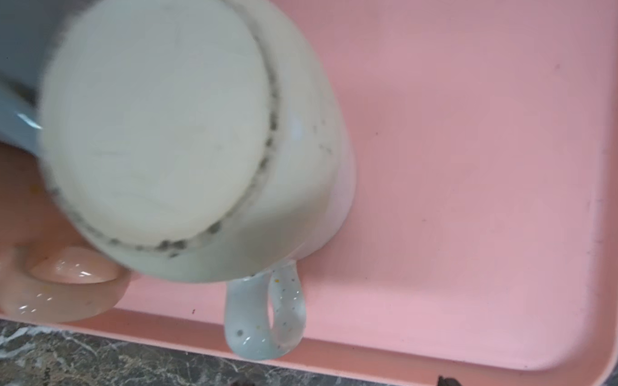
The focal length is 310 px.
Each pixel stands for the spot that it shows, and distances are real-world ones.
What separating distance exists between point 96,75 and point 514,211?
0.553 ft

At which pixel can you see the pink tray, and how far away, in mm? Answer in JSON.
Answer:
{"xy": [479, 164], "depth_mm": 150}

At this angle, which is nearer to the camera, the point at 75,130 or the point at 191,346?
the point at 75,130

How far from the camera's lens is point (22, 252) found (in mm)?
146

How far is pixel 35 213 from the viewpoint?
0.501 feet

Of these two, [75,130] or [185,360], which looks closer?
[75,130]

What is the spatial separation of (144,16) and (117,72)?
1.3cm

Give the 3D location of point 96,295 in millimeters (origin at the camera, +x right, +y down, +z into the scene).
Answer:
(-99, 46, 153)

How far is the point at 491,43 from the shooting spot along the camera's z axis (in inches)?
6.08

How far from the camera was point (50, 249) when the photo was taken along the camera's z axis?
6.11 inches

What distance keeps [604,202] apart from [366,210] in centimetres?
11.6

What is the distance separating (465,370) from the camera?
0.138m

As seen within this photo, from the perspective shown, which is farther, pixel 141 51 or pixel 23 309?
pixel 23 309

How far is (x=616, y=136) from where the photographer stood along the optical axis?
132mm

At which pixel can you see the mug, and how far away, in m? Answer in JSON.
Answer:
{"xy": [176, 131], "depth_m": 0.071}

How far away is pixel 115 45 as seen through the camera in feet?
0.248

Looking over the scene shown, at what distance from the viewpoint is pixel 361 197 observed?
163 millimetres

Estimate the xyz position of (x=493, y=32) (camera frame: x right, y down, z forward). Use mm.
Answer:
(96, -77, 155)

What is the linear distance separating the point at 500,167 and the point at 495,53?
5.5 centimetres
